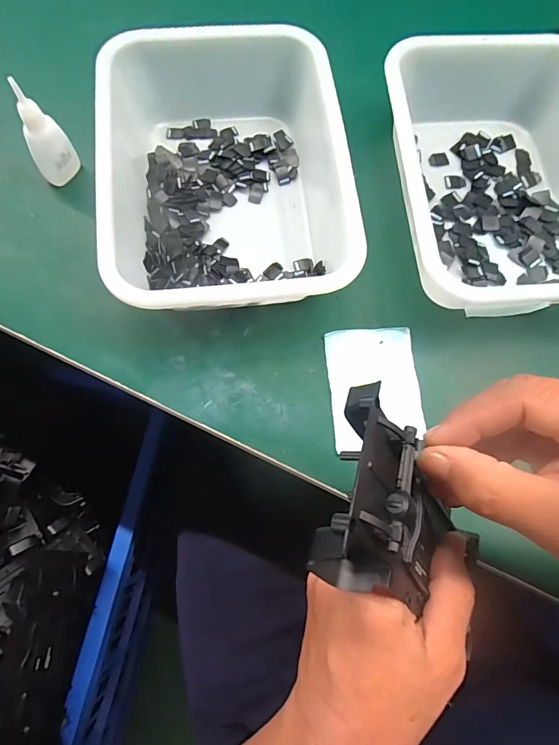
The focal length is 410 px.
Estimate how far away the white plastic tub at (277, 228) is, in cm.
33.3
